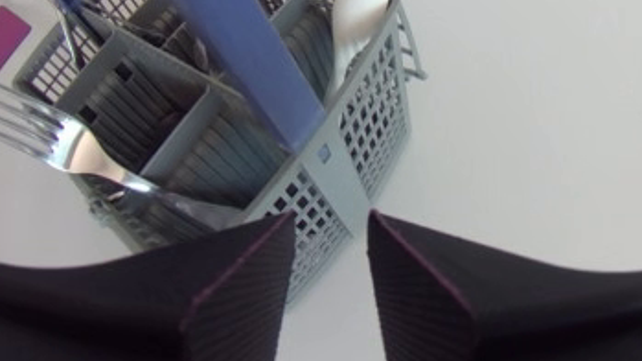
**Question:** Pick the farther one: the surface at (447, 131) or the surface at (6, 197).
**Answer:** The surface at (6, 197) lies farther out.

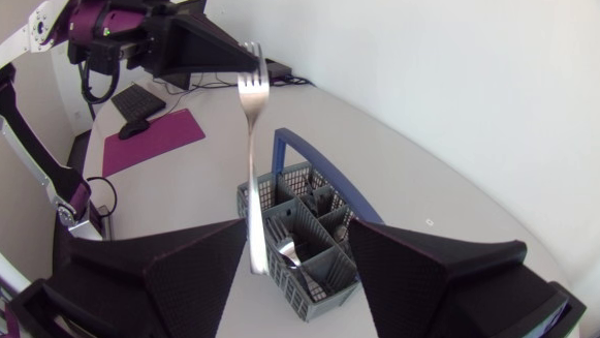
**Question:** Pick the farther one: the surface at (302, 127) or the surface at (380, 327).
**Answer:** The surface at (302, 127) lies farther out.

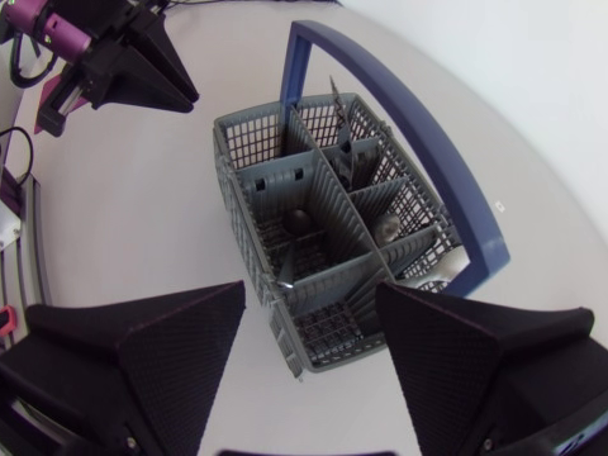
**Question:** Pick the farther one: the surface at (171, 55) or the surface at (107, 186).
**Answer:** The surface at (107, 186) lies farther out.

